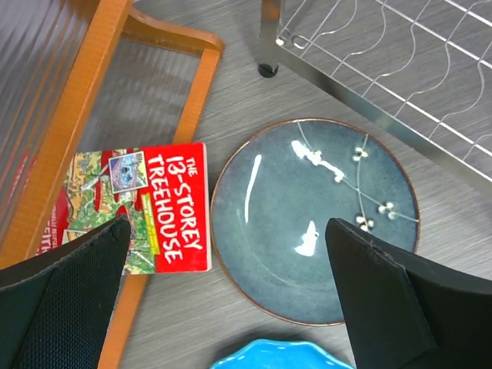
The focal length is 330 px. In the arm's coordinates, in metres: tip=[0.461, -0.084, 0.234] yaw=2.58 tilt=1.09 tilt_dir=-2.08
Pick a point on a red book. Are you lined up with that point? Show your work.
Red book: at (166, 209)
Going straight down, the gripper lands at: (249, 239)
Error right in the image ≈ -0.081 m
Error up in the image ≈ 0.028 m
Image right, in the arm's axes = (cos(yaw), sin(yaw)) = (cos(2.58), sin(2.58)) = (-0.846, 0.533)
Image up, in the arm's axes = (-sin(yaw), cos(yaw)) = (-0.533, -0.846)
Move = error right × image right + error up × image up = -0.081 × (-0.846, 0.533) + 0.028 × (-0.533, -0.846) = (0.054, -0.067) m
Target = tip + move = (0.461, -0.084) + (0.054, -0.067) = (0.515, -0.151) m
Length of the move = √(0.054² + (-0.067)²) = 0.086 m
Lined up (within 0.02 m)? 0.086 ≥ 0.02, so no
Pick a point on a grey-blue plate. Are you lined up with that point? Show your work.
Grey-blue plate: at (287, 222)
Going straight down, the gripper lands at: (249, 239)
Error right in the image ≈ 0.042 m
Error up in the image ≈ 0.018 m
Image right, in the arm's axes = (cos(yaw), sin(yaw)) = (cos(2.58), sin(2.58)) = (-0.846, 0.533)
Image up, in the arm's axes = (-sin(yaw), cos(yaw)) = (-0.533, -0.846)
Move = error right × image right + error up × image up = 0.042 × (-0.846, 0.533) + 0.018 × (-0.533, -0.846) = (-0.045, 0.007) m
Target = tip + move = (0.461, -0.084) + (-0.045, 0.007) = (0.416, -0.077) m
Length of the move = √((-0.045)² + 0.007²) = 0.046 m
Lined up (within 0.02 m)? 0.046 ≥ 0.02, so no
